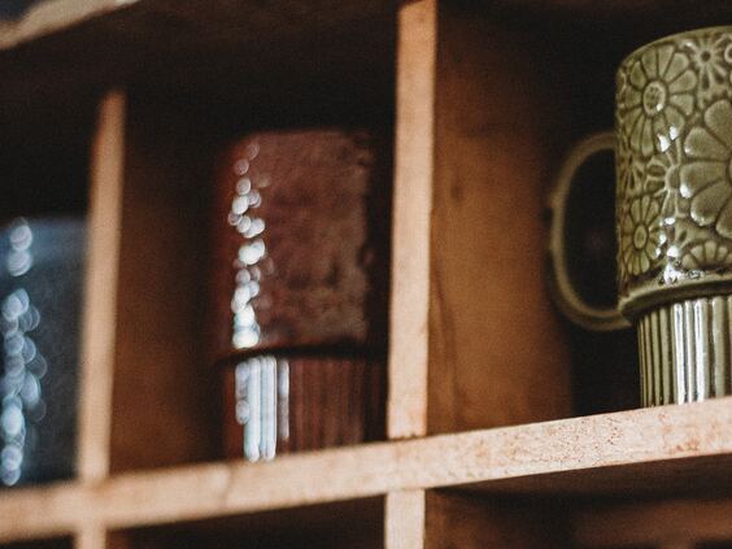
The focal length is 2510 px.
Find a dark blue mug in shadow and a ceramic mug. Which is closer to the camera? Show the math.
Dark blue mug in shadow: pixel (8, 354), depth ≈ 96.7 cm
Ceramic mug: pixel (685, 216), depth ≈ 77.0 cm
Compare the depths: 77.0 < 96.7
Closer: ceramic mug
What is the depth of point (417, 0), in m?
0.838
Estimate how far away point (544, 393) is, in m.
0.853
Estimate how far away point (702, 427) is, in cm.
74.0
